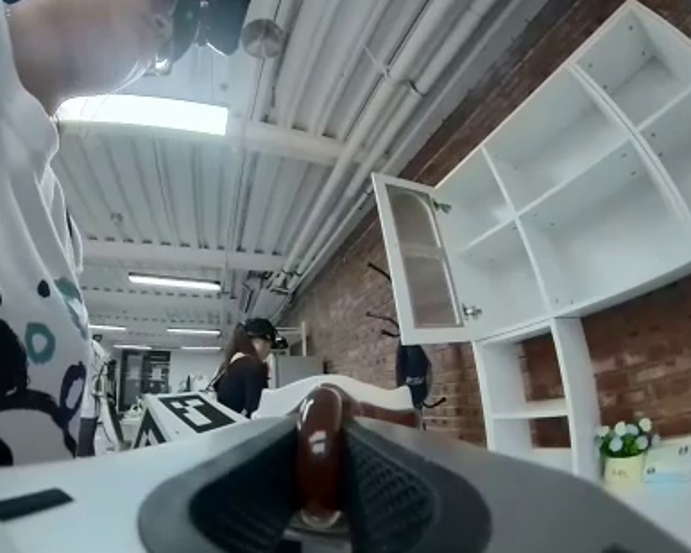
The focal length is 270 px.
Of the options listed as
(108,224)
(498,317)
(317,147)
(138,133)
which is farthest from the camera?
(108,224)

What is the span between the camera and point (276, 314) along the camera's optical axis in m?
4.533

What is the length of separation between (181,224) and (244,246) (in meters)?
0.845

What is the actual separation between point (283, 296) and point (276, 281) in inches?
22.42

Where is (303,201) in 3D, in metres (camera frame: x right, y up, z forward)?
(-0.423, 0.774, 2.681)

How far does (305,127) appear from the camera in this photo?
1.921m

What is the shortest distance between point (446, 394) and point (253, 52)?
194.8cm

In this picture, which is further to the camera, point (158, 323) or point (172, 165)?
point (158, 323)

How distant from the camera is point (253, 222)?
2.919m

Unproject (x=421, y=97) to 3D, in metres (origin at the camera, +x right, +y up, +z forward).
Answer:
(0.435, 0.985, 1.324)

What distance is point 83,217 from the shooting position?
2.263 m

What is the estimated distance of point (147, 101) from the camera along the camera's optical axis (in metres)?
1.088

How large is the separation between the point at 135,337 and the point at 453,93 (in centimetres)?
516.7

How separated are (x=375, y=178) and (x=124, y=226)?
10.322 ft

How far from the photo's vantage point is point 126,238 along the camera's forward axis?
9.138ft

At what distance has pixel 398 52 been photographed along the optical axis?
54.85 inches

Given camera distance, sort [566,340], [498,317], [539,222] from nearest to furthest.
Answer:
[566,340], [539,222], [498,317]

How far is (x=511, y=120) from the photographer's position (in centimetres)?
79.1

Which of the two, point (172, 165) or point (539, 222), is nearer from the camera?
point (539, 222)

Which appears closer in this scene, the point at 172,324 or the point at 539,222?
the point at 539,222

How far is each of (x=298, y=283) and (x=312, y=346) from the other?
83.7cm

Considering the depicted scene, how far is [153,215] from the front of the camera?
2527mm

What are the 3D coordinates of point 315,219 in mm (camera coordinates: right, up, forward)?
(-252, 500, 2302)
